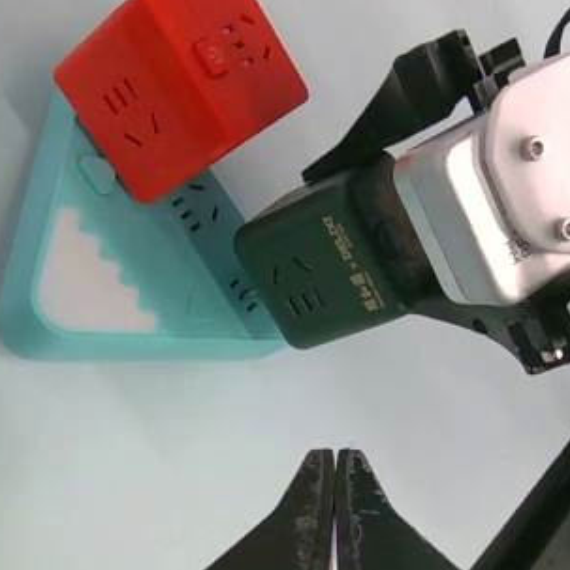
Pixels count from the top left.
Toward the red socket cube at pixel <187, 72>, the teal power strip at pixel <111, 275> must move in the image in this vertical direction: up.
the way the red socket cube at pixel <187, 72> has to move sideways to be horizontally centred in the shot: right.
